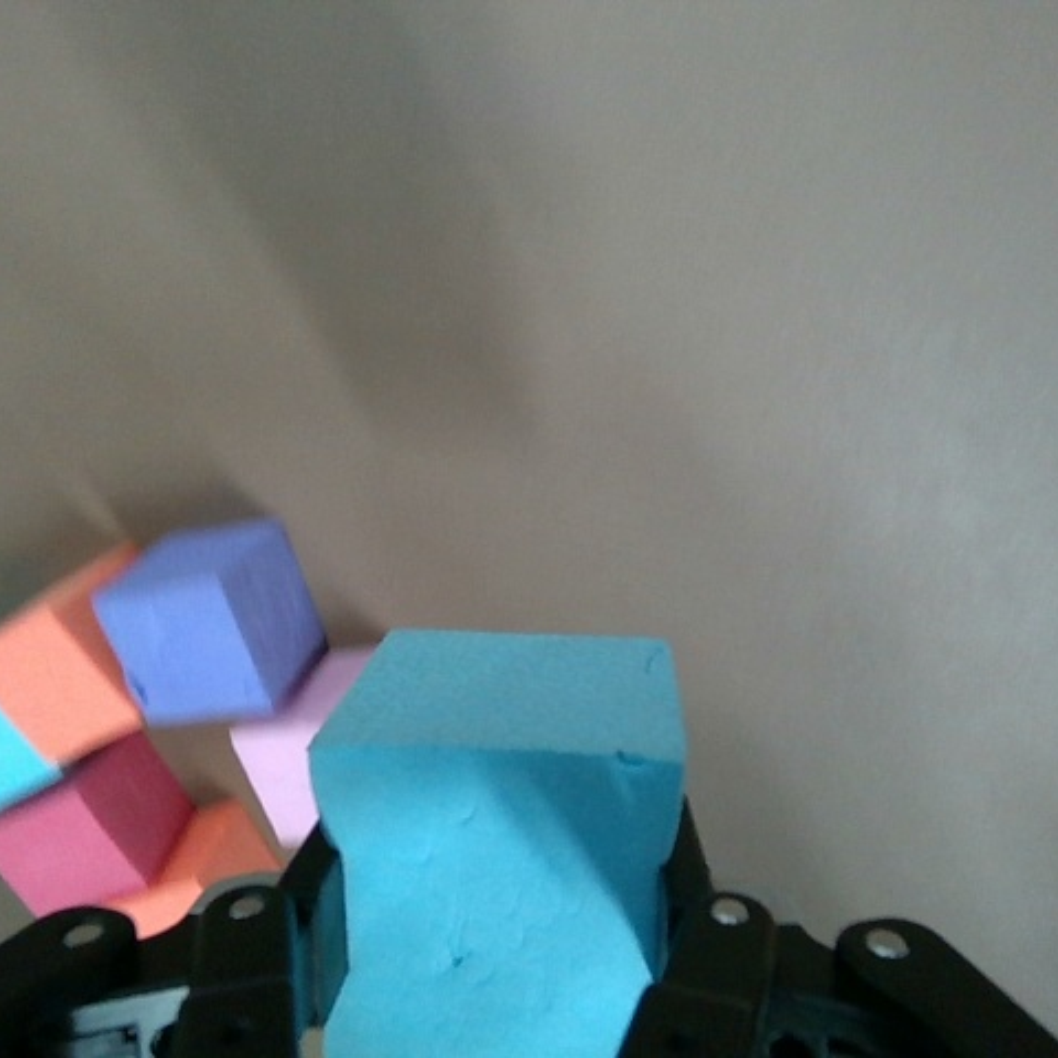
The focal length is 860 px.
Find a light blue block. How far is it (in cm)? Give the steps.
Position in the image: (501, 772)
Edge pixels: (336, 844), (671, 844)
Size in pixels = 671 − 336 = 335 px
Real size ≈ 5.2 cm
Depth = focal length × real size / size in pixels = 860 × 5.2 / 335 = 13.3 cm
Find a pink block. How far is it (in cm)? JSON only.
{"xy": [84, 843], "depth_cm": 38.9}
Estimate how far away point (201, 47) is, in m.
0.301
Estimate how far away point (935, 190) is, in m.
0.290
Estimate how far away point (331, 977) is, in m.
0.130
